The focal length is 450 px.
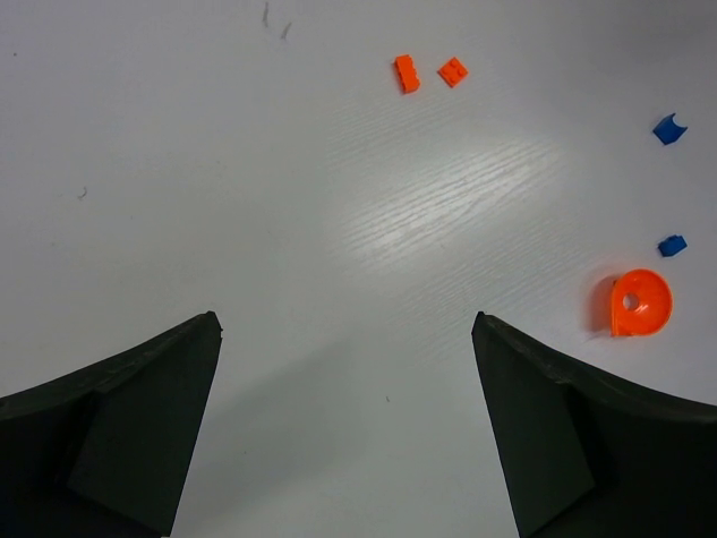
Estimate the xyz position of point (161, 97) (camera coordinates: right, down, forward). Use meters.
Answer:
(-0.130, -0.112, 0.291)

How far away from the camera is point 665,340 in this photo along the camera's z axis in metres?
0.327

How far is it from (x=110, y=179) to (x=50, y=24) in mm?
106

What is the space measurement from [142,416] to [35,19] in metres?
0.309

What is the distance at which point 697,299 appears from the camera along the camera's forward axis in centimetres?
33.1

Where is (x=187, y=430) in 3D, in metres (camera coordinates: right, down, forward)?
(-0.048, 0.045, 0.124)

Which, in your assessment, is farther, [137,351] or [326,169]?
[326,169]

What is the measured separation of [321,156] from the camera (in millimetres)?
302

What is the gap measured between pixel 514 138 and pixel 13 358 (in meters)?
0.363

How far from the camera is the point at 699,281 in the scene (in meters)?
0.332

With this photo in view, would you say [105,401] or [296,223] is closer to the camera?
[105,401]

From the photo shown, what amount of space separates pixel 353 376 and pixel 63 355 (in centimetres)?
18.4

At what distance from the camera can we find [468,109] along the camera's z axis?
1.035ft

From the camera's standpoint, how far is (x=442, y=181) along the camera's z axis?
0.311 metres

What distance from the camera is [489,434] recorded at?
309mm

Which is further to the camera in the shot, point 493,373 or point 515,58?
point 515,58

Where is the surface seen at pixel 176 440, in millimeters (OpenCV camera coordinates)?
(-48, 45, 116)

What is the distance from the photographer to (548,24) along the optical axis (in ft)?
1.067

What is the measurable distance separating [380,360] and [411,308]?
0.042m

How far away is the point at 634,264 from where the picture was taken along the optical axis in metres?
0.326

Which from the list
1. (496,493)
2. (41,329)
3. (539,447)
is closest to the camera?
(539,447)

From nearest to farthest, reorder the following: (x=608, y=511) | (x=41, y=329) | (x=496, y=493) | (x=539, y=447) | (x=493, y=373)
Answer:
(x=608, y=511) → (x=539, y=447) → (x=493, y=373) → (x=41, y=329) → (x=496, y=493)

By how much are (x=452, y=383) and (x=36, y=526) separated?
266 millimetres
